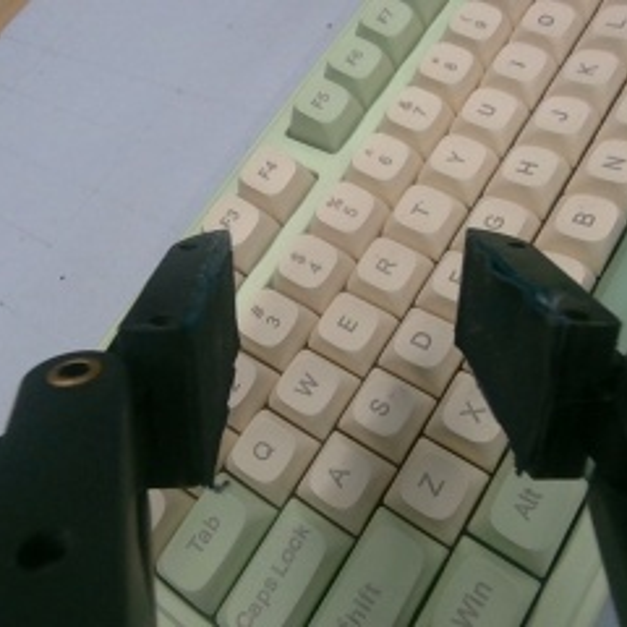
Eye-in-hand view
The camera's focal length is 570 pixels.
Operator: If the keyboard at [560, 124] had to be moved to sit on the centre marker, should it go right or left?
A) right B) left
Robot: B
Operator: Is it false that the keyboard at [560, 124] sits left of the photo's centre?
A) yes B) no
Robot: A
